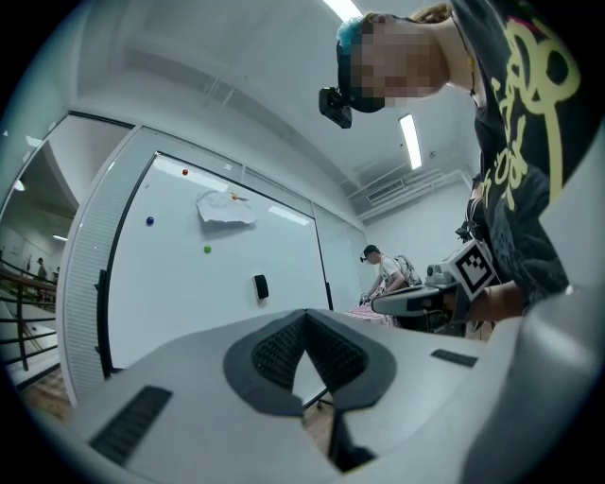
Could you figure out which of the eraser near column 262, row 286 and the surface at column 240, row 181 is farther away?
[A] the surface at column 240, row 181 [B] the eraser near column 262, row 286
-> [A]
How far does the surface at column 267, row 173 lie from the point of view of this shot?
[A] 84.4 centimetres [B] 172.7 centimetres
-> [B]
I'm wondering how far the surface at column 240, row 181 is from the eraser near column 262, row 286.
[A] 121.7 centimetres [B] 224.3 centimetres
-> [A]
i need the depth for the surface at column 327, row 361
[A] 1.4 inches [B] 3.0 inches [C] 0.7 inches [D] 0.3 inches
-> [B]
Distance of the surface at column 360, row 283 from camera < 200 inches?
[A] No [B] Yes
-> [B]
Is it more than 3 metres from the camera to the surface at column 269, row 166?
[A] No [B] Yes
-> [A]
